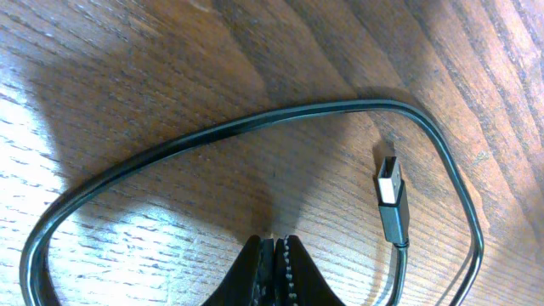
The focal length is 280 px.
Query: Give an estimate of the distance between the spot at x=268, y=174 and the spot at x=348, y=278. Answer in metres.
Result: 0.076 m.
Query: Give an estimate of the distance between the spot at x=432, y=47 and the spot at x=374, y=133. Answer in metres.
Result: 0.032 m.
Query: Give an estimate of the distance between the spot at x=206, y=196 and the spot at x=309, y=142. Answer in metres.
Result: 0.036 m.
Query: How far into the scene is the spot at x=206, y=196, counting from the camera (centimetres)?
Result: 8.3 cm.
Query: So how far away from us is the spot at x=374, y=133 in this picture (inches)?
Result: 3.7 in.
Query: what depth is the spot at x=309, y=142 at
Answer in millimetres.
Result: 87 mm.
